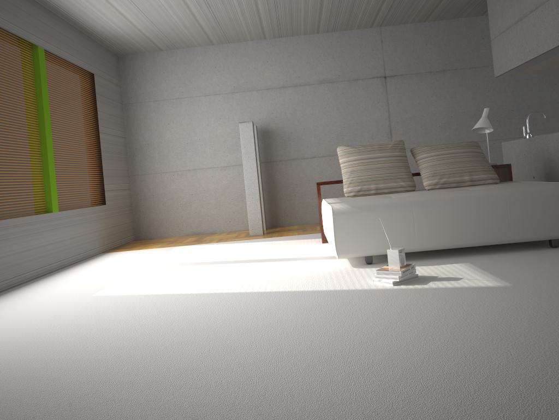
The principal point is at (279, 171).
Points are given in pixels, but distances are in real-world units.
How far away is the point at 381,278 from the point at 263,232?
12.9ft

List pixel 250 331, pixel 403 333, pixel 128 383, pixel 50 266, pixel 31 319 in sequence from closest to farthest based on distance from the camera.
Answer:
pixel 128 383 < pixel 403 333 < pixel 250 331 < pixel 31 319 < pixel 50 266

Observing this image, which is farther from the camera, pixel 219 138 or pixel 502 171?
pixel 219 138

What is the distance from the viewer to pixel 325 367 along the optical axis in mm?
2016

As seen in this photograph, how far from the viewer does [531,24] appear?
5853 mm

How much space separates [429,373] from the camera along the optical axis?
186 centimetres

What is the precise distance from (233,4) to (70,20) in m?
2.16

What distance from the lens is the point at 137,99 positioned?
26.8 ft

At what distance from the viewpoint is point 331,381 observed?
1.87 meters

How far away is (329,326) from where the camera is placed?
2549 mm

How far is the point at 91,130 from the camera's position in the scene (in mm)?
7020

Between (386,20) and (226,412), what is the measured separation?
7.07 meters

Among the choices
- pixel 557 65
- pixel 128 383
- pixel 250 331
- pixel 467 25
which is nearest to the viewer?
pixel 128 383

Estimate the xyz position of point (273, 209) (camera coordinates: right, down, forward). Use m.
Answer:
(-0.10, 0.63, 8.06)

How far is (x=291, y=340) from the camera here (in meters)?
2.39

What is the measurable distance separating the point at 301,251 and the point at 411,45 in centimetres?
453

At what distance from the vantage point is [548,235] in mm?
3973

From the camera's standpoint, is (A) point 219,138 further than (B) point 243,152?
Yes

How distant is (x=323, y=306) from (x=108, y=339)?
4.11 feet

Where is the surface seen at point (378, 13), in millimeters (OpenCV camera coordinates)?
(1497, -2387, 7332)

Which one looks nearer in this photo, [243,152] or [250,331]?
[250,331]

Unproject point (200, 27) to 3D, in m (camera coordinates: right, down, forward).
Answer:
(-1.18, -2.13, 7.16)

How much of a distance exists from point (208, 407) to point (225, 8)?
5.64 metres
